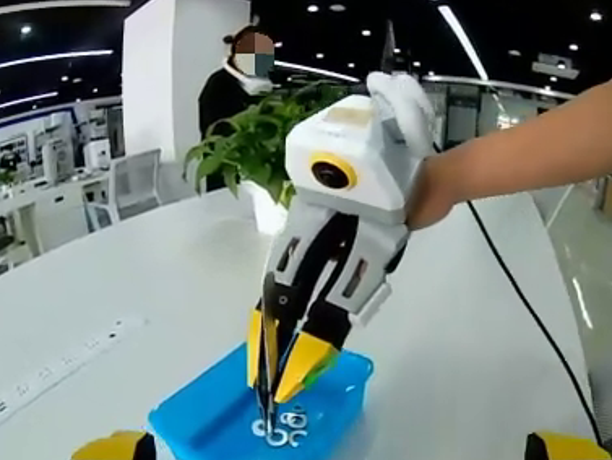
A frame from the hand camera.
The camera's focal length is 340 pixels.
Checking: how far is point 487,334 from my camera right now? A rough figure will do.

roughly 0.4m

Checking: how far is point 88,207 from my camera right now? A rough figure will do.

roughly 2.3m

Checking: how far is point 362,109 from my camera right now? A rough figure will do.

roughly 0.2m

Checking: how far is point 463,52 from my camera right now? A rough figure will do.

roughly 4.6m

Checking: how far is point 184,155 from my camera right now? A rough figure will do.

roughly 3.1m

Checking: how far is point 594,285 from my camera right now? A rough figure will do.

roughly 2.0m

